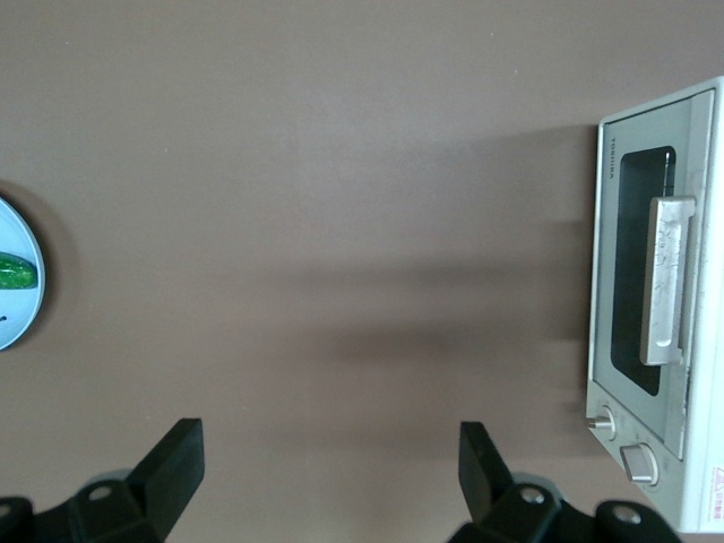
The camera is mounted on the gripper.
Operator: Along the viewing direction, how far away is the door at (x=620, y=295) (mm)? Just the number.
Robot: 450
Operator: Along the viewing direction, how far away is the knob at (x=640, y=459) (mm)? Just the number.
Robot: 403
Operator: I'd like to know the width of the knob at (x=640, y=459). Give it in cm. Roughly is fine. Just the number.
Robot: 3
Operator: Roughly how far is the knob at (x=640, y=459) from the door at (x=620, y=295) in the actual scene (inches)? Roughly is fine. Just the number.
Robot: 6
